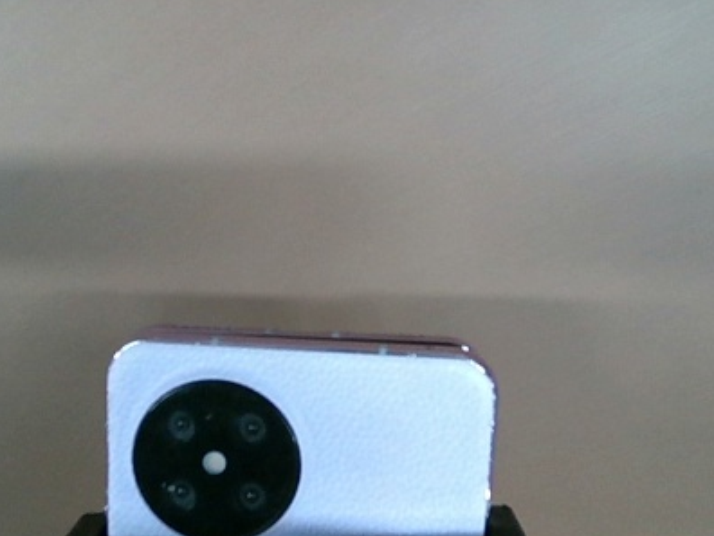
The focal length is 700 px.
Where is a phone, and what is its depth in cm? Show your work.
Pixel: (300, 479)
Endpoints: (109, 516), (485, 516)
Size in the image = 485 − 109 = 376 px
Actual size ≈ 6.9 cm
Distance = focal length × actual size / size in the image = 700 × 6.9 / 376 = 12.8 cm
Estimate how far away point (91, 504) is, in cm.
21.6
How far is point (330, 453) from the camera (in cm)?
12.5
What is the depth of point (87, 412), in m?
0.211
